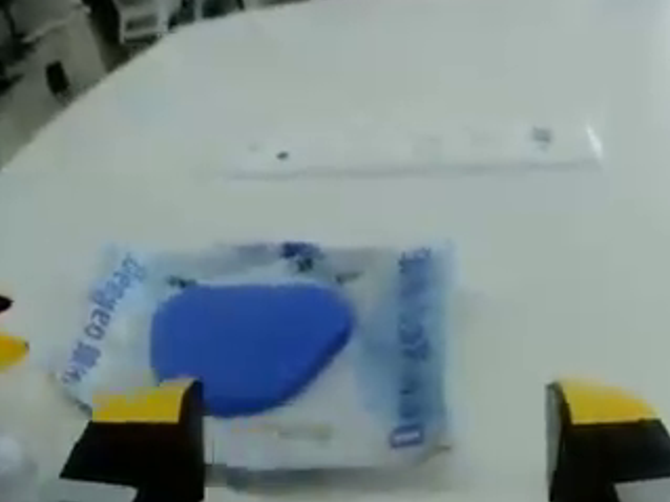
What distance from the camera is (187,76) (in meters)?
0.58

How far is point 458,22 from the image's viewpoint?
0.51m

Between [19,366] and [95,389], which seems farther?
[19,366]

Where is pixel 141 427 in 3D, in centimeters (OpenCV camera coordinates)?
(-4.3, 4.0, 8.8)

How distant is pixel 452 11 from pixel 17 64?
203.57 inches

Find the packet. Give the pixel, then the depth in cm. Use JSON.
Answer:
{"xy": [261, 349], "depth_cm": 19.5}

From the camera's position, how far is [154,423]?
0.09 m

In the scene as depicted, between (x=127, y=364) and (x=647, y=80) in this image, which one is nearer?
(x=127, y=364)

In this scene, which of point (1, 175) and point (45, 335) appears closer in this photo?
point (45, 335)

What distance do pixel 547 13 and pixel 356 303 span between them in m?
0.52

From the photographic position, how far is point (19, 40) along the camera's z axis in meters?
3.62

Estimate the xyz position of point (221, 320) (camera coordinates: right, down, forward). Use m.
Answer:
(-0.056, 0.035, 0.215)

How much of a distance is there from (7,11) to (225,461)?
554.8cm

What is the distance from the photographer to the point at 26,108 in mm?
3666

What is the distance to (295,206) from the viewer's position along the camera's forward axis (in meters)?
0.29

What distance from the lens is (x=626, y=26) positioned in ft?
1.38

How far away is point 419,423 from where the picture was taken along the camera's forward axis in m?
0.14

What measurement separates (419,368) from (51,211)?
1.275 feet
